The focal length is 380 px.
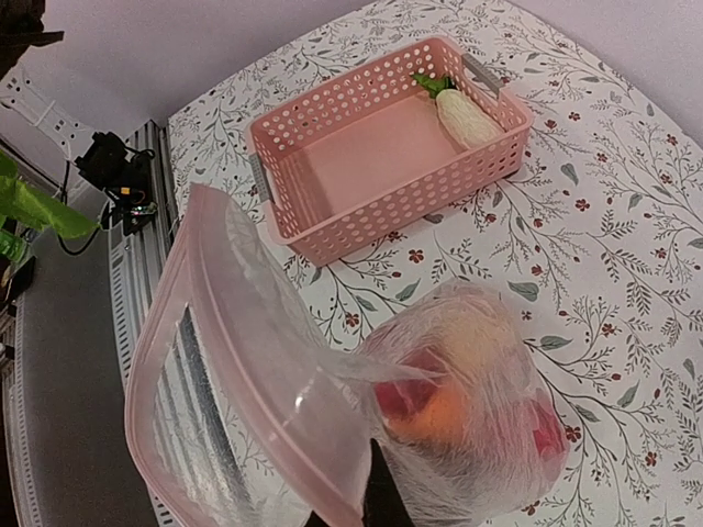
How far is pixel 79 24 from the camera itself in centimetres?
47.9

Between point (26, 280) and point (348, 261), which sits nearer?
point (348, 261)

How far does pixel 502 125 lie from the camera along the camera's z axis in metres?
0.392

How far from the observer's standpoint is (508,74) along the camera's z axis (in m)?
0.473

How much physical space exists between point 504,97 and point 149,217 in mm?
553

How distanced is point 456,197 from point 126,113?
725mm

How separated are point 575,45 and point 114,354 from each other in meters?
0.865

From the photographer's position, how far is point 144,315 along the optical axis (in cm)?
48.1

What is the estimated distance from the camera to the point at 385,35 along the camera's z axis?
1.945ft

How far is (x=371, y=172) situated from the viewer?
458 millimetres

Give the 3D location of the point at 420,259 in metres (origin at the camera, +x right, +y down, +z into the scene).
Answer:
(0.072, -0.002, 0.396)

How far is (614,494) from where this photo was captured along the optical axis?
0.779ft

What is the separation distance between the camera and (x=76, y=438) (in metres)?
0.430

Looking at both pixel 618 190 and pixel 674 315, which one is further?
pixel 618 190

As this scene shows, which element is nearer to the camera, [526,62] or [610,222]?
[610,222]

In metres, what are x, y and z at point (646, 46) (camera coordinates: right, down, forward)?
(0.407, -0.298, 0.348)

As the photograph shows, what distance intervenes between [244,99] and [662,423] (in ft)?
2.522
